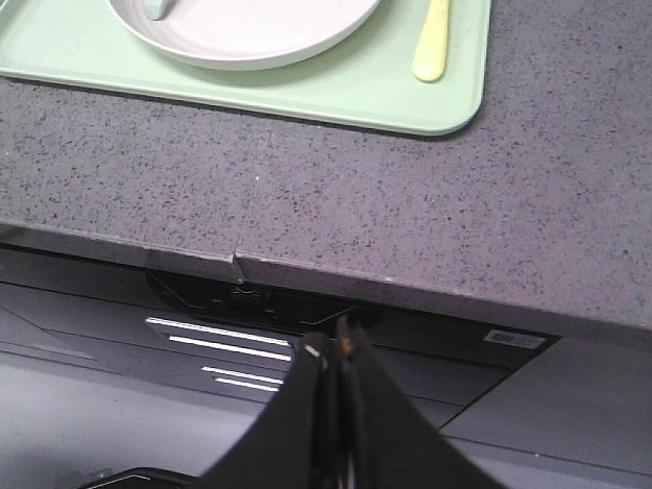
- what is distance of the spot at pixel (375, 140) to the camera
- 0.352 meters.
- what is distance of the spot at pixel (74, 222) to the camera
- 0.333 meters.
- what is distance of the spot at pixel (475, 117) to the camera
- 0.356 meters.
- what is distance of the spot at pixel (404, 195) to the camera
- 0.332 meters.
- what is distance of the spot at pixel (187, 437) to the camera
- 1.094 meters.
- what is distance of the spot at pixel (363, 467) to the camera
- 0.067 meters.
